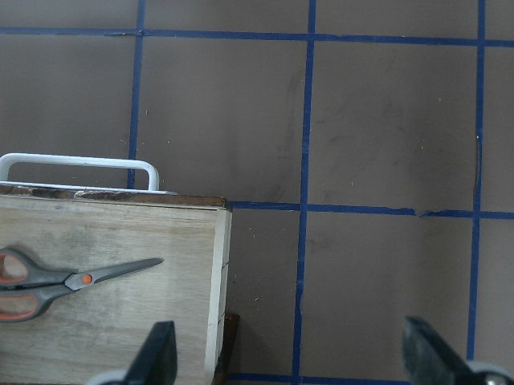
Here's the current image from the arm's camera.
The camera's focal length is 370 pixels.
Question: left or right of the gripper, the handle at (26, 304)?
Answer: Left for the handle at (26, 304).

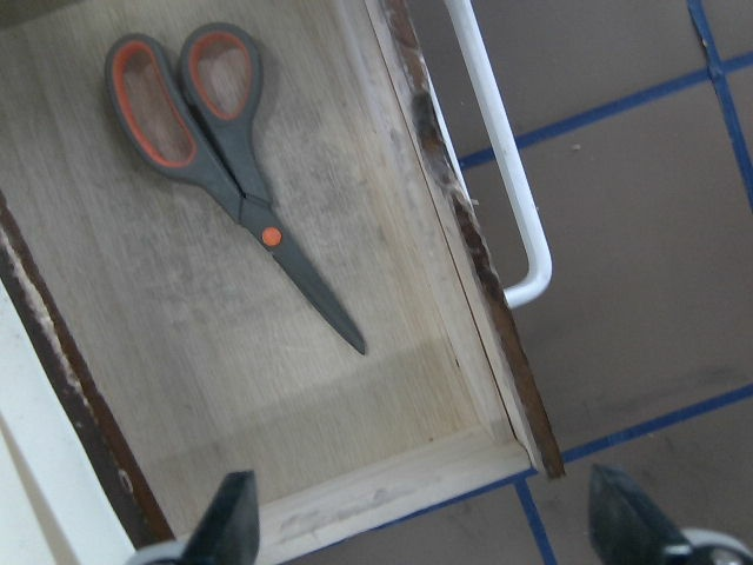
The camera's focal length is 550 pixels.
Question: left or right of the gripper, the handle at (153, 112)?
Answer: Left for the handle at (153, 112).

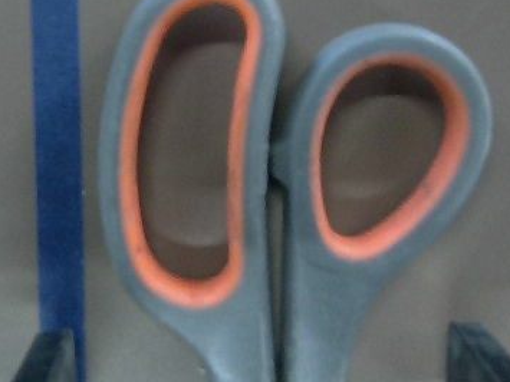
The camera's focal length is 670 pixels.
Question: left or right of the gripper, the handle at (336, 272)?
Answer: Right for the handle at (336, 272).

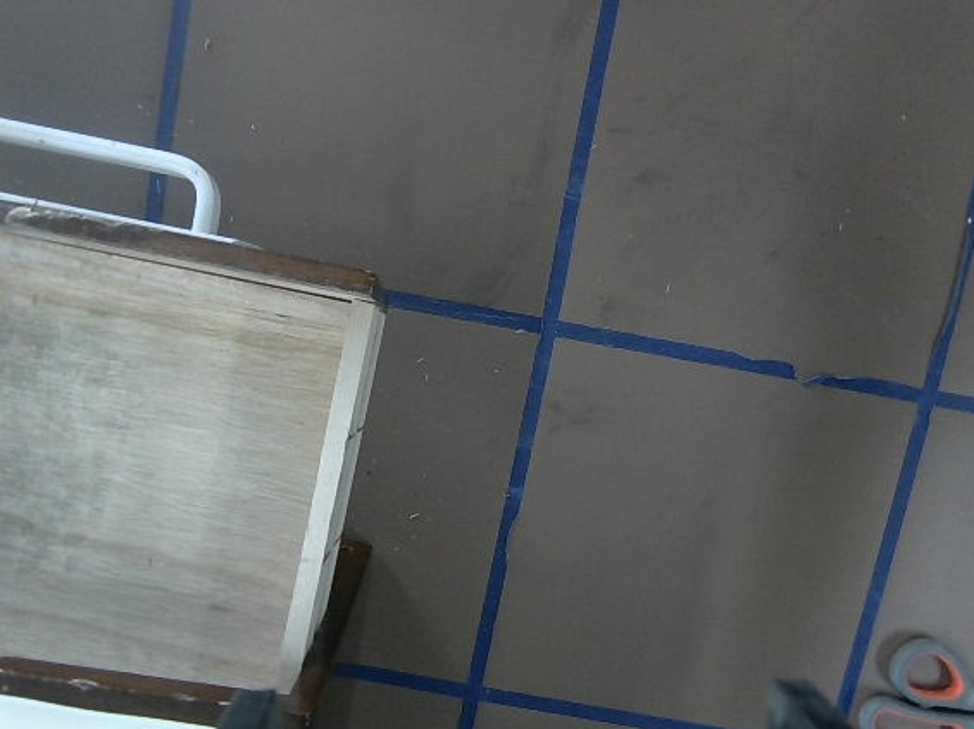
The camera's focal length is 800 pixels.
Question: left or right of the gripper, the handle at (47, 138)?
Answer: Left for the handle at (47, 138).

